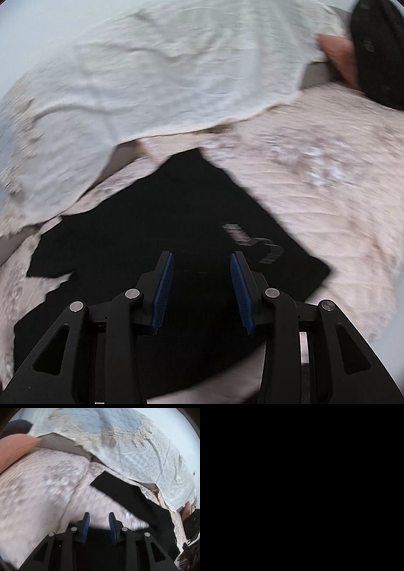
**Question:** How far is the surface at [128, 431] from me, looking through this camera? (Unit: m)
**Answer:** 0.319

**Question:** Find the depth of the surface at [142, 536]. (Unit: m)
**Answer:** 0.064

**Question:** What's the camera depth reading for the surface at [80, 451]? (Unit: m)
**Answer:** 0.402

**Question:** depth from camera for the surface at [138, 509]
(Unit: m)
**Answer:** 0.271

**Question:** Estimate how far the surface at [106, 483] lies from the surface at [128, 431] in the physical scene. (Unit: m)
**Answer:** 0.364

